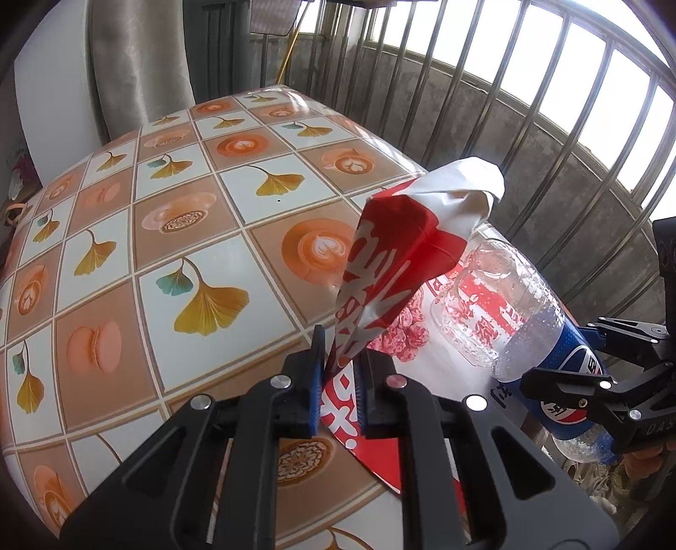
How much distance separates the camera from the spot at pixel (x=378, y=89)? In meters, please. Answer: 1.022 m.
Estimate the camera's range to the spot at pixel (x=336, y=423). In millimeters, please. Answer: 120 mm.
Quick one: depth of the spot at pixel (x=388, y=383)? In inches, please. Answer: 3.0 in.
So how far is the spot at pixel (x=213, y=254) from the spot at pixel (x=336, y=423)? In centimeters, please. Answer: 14.1 cm.
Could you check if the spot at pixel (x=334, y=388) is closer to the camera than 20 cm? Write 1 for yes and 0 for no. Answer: 1
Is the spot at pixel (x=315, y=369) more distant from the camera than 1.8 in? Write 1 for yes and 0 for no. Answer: 1
